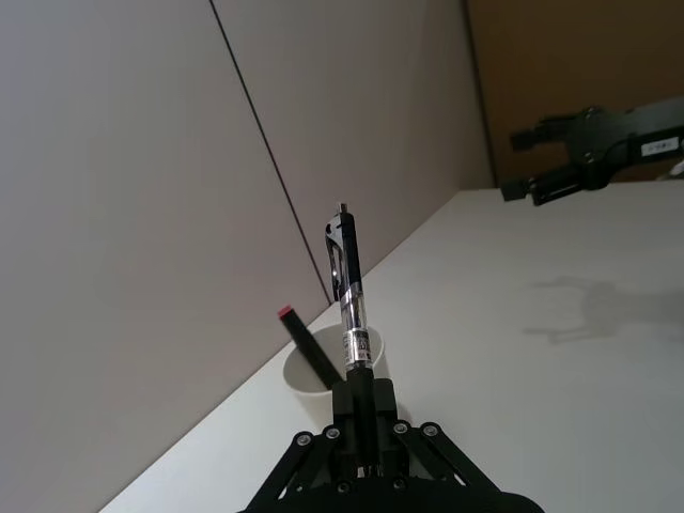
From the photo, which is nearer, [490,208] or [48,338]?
[48,338]

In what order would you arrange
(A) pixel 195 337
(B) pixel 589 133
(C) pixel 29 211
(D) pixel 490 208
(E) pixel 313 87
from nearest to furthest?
1. (B) pixel 589 133
2. (C) pixel 29 211
3. (A) pixel 195 337
4. (E) pixel 313 87
5. (D) pixel 490 208

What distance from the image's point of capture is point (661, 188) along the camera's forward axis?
64.4cm

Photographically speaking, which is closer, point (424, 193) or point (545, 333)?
point (545, 333)

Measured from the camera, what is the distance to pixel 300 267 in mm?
588

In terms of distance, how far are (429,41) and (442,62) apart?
0.174 feet

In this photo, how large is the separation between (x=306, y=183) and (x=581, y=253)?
37.3 centimetres

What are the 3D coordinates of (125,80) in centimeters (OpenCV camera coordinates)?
(-21.1, -16.4, 40.5)

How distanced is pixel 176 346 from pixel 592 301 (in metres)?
0.463

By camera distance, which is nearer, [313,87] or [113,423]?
[113,423]

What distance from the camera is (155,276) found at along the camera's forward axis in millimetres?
447

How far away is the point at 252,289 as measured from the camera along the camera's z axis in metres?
0.535

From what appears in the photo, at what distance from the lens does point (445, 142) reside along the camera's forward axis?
0.805 meters

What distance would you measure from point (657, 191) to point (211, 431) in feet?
2.321

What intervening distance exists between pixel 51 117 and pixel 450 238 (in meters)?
0.517

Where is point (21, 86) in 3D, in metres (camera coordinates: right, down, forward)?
(-0.269, -0.137, 0.349)

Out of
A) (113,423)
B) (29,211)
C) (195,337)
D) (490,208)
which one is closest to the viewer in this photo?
(29,211)

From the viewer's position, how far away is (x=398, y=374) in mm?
430

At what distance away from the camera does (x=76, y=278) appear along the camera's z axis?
1.291 feet

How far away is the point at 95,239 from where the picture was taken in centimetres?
40.2

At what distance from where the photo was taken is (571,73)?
76.4 cm

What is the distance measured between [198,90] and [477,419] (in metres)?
0.432

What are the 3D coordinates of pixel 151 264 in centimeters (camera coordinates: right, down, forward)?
(-20.3, 1.5, 44.2)
